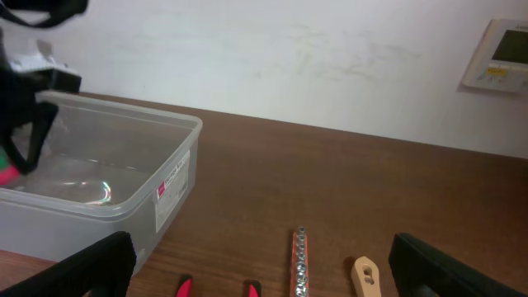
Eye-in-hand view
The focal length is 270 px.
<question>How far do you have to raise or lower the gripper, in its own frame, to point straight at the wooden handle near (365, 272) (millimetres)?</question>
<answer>167 mm down</answer>
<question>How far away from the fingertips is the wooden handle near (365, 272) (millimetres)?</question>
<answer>239 mm</answer>
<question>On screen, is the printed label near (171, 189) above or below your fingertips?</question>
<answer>above</answer>
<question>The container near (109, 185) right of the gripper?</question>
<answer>no</answer>
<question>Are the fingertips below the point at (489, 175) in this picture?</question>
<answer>yes</answer>
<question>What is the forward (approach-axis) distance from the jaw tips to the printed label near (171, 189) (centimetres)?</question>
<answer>16.4 cm</answer>
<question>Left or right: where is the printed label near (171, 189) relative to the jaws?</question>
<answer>left</answer>
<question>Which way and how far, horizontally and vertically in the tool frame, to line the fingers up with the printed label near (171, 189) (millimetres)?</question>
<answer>96 mm left and 85 mm down</answer>
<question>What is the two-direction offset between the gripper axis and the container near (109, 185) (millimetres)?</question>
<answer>213 mm left and 129 mm down</answer>
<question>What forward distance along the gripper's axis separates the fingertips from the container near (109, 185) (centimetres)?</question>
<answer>24.0 cm</answer>
